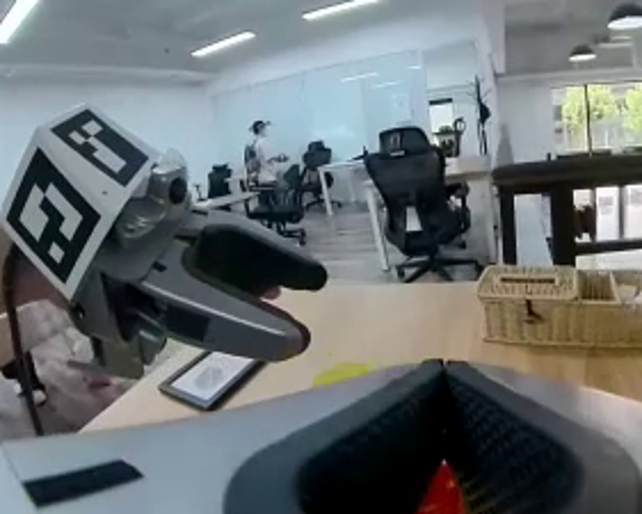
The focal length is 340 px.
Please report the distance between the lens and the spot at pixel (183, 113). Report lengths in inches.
about 241.9 inches
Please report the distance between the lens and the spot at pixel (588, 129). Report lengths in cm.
about 452.2 centimeters
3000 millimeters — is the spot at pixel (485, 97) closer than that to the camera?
no
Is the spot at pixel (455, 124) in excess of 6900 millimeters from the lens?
no
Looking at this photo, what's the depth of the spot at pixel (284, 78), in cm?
about 570.5 centimeters
